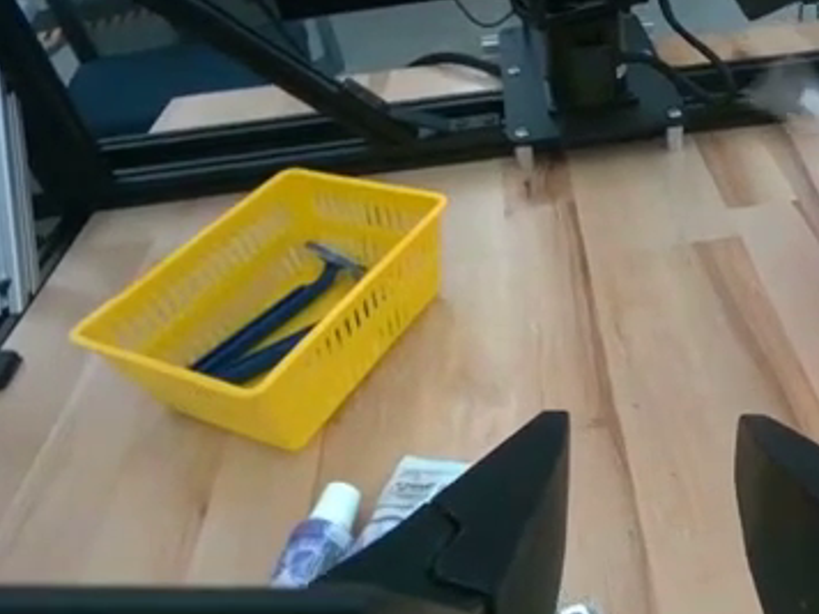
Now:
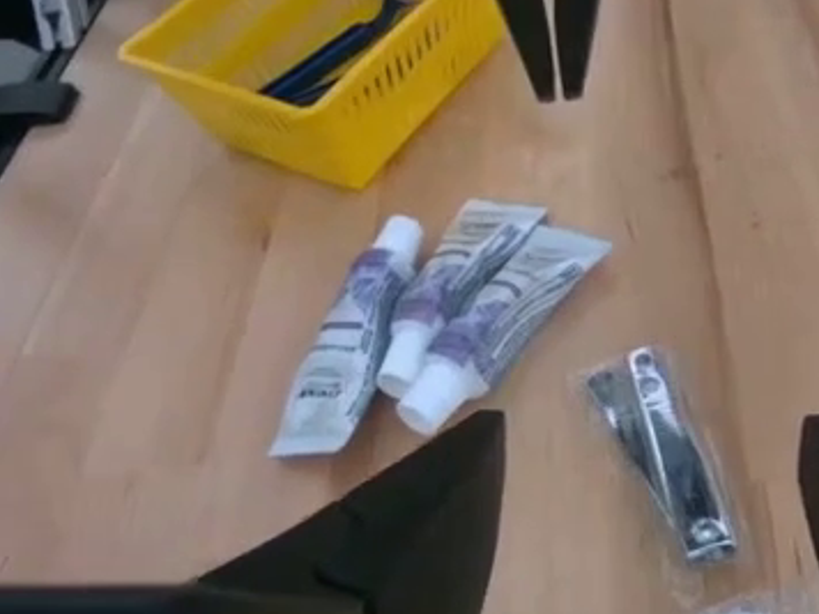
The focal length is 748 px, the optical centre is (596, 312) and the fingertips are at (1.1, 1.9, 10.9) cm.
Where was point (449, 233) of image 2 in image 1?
[385, 496]
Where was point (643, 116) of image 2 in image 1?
[566, 367]
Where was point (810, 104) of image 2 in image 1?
[717, 349]
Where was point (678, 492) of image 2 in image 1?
out of view
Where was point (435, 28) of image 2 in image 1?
[377, 294]
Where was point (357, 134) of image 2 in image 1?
[299, 402]
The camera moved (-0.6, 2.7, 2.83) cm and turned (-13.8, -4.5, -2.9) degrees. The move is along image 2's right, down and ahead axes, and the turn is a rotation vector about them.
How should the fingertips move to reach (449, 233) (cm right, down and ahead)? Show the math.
Same point in image 1: (385, 496)
Lens distortion: small
Corrected for the turn = (385, 496) rotated by (13.8, 4.5, 2.9) degrees = (448, 302)
Parallax in y = 302 - 233 = 69 px
Pixels from centre = 302 - 312 = -10 px
Depth = (focal length * move down - pixels from centre * move ahead) / parallax = (748 * 2.7 - (-10) * 2.83) / 69 = (2019.6 - (-28.3)) / 69 = 2047.9 / 69 = 29.7 cm
Right of the camera = (x - centre x) * depth / focal length = (449 - 596) * 29.7 / 748 = -5.8 cm
Down from the camera = (y - centre y) * depth / focal length = (233 - 312) * 29.7 / 748 = -3.1 cm
Offset = (right, down, depth) - fingertips = (-5.8, -3.1, 29.7) - (1.1, 1.9, 10.9) = (-6.9, -5.0, 18.8) cm
Between the fingers? no
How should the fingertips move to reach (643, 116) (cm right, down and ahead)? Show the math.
Same point in image 1: (566, 367)
Lens distortion: small
Corrected for the turn = (566, 367) rotated by (13.8, 4.5, 2.9) degrees = (627, 185)
Parallax in y = 185 - 116 = 69 px
Pixels from centre = 185 - 312 = -127 px
Depth = (focal length * move down - pixels from centre * move ahead) / parallax = (748 * 2.7 - (-127) * 2.83) / 69 = (2019.6 - (-359.41)) / 69 = 2379.01 / 69 = 34.5 cm
Right of the camera = (x - centre x) * depth / focal length = (643 - 596) * 34.5 / 748 = 2.2 cm
Down from the camera = (y - centre y) * depth / focal length = (116 - 312) * 34.5 / 748 = -9.0 cm
Offset = (right, down, depth) - fingertips = (2.2, -9.0, 34.5) - (1.1, 1.9, 10.9) = (1.1, -10.9, 23.6) cm
Between the fingers? no
